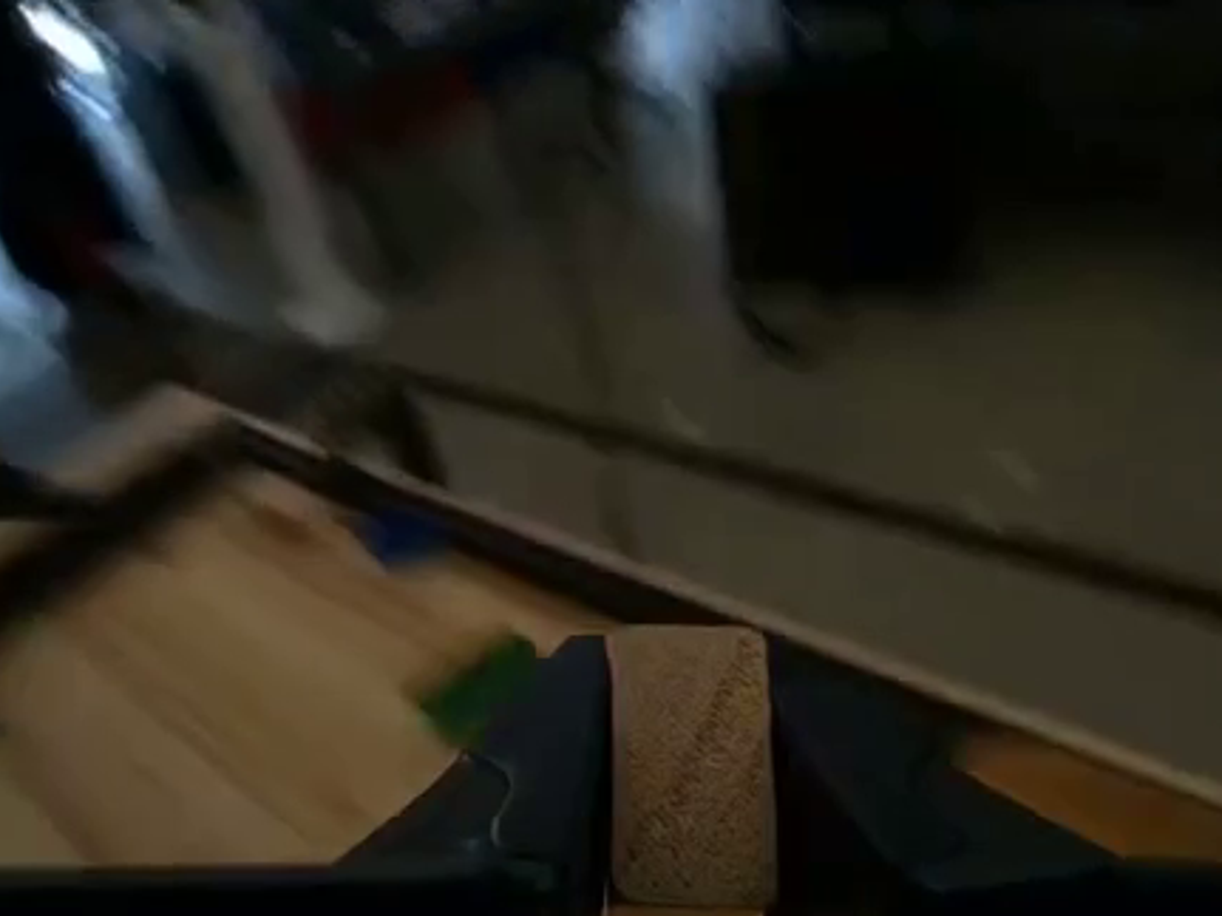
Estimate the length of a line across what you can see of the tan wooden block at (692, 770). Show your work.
Actual size ≈ 2.7 cm
Endpoints: (690, 627), (694, 908)
Size in pixels = √((694 − 690)² + (908 − 627)²) = 281 px
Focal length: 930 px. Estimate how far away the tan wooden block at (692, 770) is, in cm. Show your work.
Depth = focal length × actual size ÷ size in pixels = 930 × 2.7 ÷ 281 = 8.9 cm
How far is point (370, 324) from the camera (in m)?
3.01
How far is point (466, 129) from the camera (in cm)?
336.0
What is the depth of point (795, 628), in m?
0.45
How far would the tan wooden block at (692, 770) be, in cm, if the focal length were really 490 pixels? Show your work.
Depth = focal length × actual size ÷ size in pixels = 490 × 2.7 ÷ 281 = 4.7 cm
